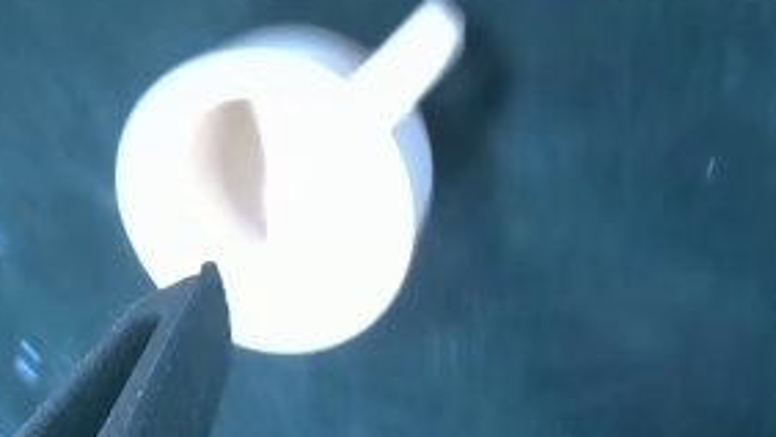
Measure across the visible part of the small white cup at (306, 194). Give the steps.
Physical span ≈ 6.3 cm
Endpoints: (272, 28), (337, 343)
Span in pixels = sqrt((337 - 272)^2 + (343 - 28)^2) = 322 px
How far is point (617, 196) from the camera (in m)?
0.197
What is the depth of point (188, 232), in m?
0.182
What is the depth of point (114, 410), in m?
0.101
